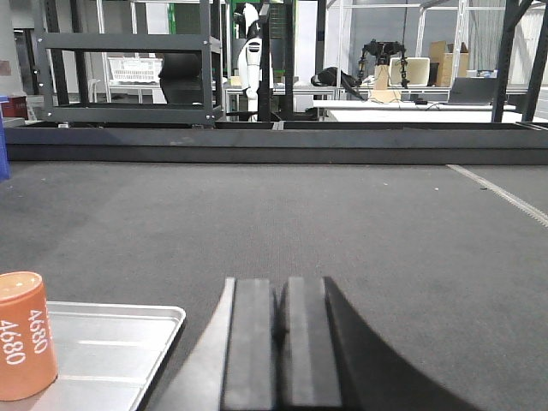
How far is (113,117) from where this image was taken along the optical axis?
1.659 metres

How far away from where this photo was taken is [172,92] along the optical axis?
239.9 cm

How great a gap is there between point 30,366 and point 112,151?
2.515ft

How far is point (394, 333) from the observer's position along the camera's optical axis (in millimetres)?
385

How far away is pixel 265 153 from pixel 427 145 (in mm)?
383

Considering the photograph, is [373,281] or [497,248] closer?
[373,281]

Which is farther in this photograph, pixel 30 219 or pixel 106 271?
pixel 30 219

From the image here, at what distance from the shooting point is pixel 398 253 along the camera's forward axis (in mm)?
546

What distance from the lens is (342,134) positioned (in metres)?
0.998

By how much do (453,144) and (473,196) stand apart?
10.00 inches

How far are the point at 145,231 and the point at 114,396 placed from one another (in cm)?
32.4

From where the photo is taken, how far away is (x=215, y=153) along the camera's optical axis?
100.6cm

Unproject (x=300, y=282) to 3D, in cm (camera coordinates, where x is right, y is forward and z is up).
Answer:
(0.8, 11.1, -2.4)

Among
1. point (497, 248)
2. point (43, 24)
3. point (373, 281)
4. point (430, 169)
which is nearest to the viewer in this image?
point (373, 281)

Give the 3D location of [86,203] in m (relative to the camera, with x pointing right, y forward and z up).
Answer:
(-0.318, 0.728, -0.019)

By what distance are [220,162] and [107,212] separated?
14.69 inches

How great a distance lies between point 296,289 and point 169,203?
65.2 cm

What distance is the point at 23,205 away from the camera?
0.713 metres

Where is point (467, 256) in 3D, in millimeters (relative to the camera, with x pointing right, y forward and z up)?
(248, 538, -82)

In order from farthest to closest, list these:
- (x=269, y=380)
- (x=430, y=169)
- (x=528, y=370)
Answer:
(x=430, y=169) → (x=528, y=370) → (x=269, y=380)

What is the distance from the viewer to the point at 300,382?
7.5 centimetres

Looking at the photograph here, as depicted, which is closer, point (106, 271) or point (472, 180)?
point (106, 271)

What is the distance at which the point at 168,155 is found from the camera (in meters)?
1.012
